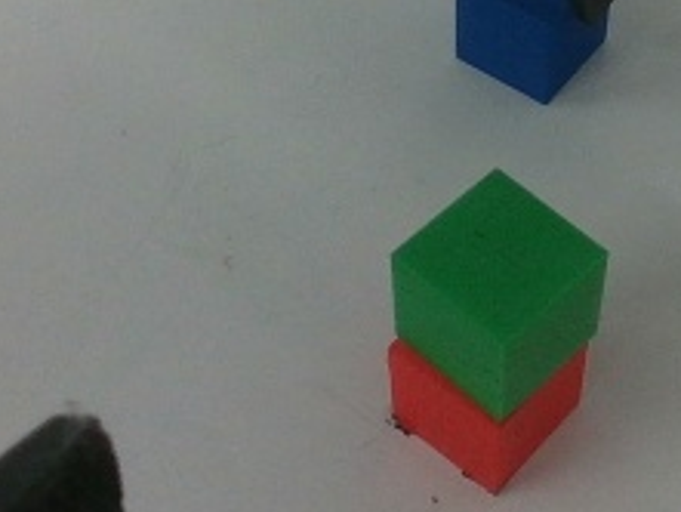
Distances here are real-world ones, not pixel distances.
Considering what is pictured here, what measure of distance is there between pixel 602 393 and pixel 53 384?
0.20 m

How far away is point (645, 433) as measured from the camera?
51.0 centimetres

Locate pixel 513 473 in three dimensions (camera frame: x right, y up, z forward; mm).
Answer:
(62, -77, 500)

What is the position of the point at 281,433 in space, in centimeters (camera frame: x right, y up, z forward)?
(-2.1, -6.4, 51.8)

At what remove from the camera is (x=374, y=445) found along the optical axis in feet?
1.68

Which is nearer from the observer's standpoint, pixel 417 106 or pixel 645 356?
pixel 645 356

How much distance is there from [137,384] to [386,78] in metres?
0.17

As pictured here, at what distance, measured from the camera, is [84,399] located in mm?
531

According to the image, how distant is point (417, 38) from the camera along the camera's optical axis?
24.38 inches

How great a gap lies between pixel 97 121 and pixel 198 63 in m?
0.05

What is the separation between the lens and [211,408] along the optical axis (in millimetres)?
525

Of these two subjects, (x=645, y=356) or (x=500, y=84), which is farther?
(x=500, y=84)

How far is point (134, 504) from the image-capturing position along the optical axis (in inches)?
19.96

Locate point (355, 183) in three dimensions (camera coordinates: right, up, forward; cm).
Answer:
(0.6, 3.0, 57.7)

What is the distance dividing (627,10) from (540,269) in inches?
9.23

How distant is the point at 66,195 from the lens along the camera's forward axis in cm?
58.1

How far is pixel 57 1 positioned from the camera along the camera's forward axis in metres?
0.64

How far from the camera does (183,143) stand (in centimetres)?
59.3

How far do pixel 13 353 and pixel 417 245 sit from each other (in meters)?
0.18

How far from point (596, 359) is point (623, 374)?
1.2cm
